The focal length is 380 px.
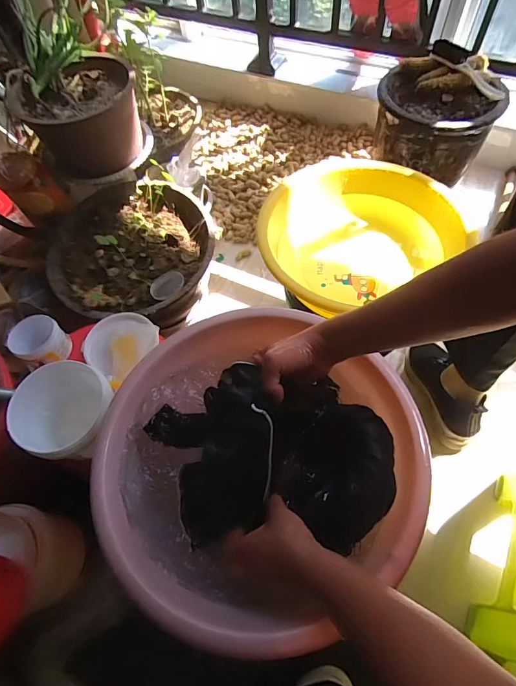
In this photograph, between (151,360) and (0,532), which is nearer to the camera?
(151,360)

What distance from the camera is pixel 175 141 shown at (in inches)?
43.86

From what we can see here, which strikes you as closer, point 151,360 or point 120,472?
point 120,472

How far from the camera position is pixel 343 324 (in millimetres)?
396

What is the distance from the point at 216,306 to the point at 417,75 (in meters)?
0.67

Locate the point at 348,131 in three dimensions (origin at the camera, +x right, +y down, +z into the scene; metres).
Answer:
(0.284, -0.661, 1.186)

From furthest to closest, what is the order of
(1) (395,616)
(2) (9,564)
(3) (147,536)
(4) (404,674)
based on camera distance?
(2) (9,564) > (3) (147,536) > (1) (395,616) > (4) (404,674)

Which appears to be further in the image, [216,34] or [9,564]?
[216,34]

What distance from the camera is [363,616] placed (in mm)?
279

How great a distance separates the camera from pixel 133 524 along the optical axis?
431mm

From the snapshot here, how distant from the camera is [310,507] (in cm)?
45.0

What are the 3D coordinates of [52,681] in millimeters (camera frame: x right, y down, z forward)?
(-327, 541, 618)

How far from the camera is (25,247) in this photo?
99.7 centimetres

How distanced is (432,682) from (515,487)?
1.897ft

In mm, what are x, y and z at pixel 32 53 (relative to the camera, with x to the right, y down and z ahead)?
(-412, -530, 701)

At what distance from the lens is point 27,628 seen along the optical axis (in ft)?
2.08

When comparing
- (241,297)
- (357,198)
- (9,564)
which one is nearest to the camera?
(9,564)

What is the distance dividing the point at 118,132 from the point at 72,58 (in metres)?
0.18

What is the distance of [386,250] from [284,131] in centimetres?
74.5

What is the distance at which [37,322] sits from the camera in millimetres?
647

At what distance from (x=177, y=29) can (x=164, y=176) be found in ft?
2.92

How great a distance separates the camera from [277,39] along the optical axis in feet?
3.94

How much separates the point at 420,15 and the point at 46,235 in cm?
107.3
